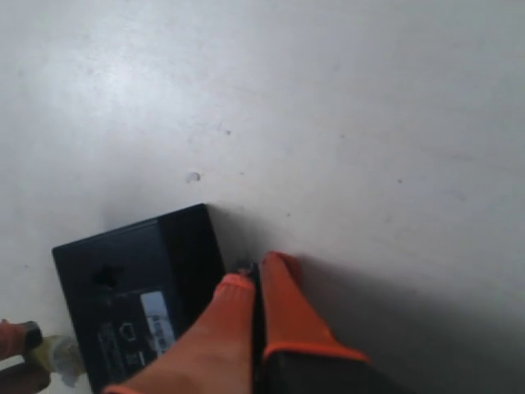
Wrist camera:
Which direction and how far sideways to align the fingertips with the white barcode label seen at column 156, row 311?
left: 1.2 in
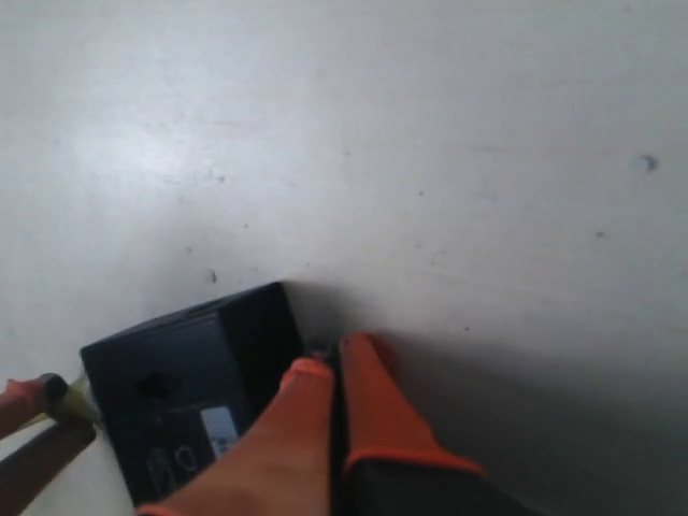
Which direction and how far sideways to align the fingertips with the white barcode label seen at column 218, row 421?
left: 1.0 in
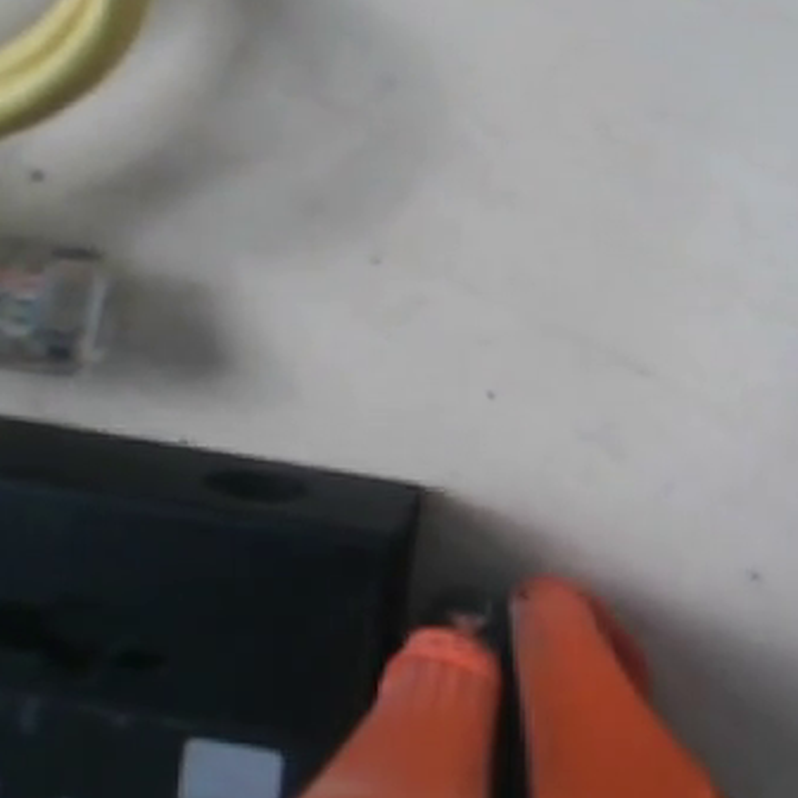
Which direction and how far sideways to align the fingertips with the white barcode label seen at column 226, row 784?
left: 1.0 in
